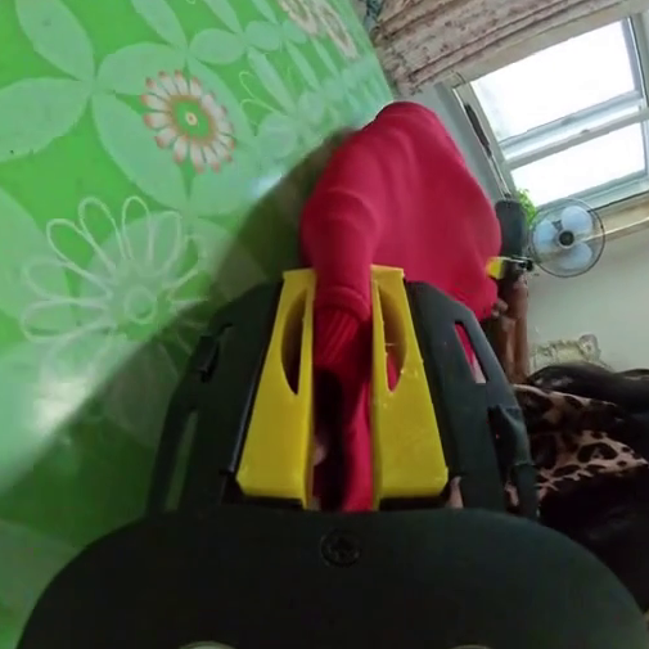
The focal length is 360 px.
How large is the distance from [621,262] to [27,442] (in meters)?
4.481

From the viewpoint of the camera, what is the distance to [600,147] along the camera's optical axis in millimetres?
2647

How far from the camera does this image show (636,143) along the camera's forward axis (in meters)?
2.492

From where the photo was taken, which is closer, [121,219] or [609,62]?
[121,219]

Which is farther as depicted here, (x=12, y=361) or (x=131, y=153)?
(x=131, y=153)

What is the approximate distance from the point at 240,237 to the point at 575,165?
13.224 feet

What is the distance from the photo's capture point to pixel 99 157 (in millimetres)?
144

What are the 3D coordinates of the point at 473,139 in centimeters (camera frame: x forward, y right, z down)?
(257.3, 124.9, -149.7)

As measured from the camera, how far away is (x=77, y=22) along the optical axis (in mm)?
128

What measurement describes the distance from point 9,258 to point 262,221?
0.163 metres

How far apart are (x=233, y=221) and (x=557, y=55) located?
3.440 metres

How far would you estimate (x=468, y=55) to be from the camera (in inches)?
72.05

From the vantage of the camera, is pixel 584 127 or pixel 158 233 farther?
pixel 584 127

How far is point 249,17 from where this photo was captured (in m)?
0.273

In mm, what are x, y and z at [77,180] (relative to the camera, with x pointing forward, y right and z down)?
(134, -114, -62)

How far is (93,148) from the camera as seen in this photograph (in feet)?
0.463

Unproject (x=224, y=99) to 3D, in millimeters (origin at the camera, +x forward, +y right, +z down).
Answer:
(226, -75, -163)

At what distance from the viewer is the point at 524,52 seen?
1841 mm

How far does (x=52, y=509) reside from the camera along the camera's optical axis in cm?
10.4

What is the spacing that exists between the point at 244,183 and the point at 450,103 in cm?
280.3

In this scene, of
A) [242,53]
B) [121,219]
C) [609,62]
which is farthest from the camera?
[609,62]

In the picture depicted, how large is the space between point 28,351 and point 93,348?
0.092 feet

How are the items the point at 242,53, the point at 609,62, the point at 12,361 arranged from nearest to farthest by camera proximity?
the point at 12,361 < the point at 242,53 < the point at 609,62
